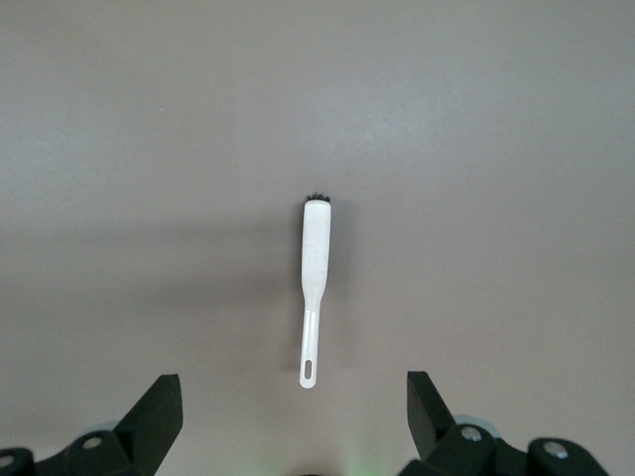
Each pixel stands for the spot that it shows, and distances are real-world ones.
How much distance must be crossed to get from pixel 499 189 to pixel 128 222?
0.580m

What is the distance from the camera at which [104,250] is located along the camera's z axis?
61.3 cm

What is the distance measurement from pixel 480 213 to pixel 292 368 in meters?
0.397

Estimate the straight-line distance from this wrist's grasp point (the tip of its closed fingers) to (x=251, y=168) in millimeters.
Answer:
462

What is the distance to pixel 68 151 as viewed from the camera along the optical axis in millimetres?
582

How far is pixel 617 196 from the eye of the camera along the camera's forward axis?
0.585 meters

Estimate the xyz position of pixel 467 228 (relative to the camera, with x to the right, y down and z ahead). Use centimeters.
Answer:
(23.1, -1.7, 59.8)

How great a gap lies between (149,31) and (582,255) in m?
0.740

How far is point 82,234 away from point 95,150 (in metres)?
0.136

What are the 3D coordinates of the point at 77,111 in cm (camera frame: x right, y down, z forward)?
(-36.3, -19.2, 57.0)

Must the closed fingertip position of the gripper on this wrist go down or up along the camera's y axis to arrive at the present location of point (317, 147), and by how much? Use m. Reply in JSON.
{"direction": "up", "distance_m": 0.198}

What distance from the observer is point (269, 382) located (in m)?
0.654

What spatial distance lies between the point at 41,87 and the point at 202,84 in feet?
0.794

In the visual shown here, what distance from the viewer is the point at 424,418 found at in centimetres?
12.4

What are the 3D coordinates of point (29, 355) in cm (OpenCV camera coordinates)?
(-49.6, 19.8, 64.8)

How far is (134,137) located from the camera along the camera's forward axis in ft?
1.893

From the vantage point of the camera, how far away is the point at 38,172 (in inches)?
23.18

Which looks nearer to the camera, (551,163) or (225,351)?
(551,163)

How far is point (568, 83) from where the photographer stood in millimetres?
553

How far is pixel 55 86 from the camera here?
22.18 inches

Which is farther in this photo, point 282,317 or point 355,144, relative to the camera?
point 282,317

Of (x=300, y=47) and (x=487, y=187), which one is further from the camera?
(x=487, y=187)

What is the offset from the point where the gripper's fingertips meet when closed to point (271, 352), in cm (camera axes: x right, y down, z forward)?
(-7.1, 13.0, 48.1)

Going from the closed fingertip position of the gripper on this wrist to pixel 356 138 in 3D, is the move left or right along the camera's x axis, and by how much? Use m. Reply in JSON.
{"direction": "right", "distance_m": 0.066}

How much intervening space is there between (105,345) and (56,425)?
0.185 meters
